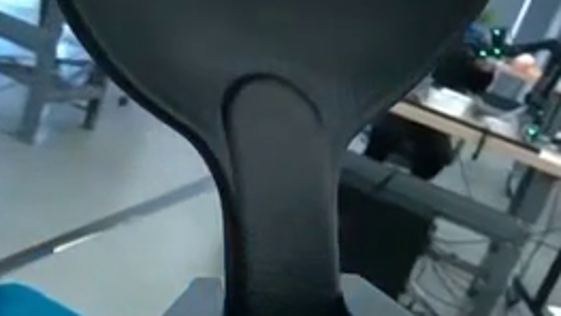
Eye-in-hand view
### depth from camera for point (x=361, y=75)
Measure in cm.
That's 10.1 centimeters.

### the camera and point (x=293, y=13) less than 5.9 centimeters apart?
no

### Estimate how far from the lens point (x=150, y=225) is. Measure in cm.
298.8 centimeters from the camera.

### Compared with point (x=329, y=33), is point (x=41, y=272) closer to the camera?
no

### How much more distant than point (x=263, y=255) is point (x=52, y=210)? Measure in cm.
Roughly 269.7 centimeters farther from the camera.

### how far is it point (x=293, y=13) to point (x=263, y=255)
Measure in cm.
Estimated: 3.5 centimeters.

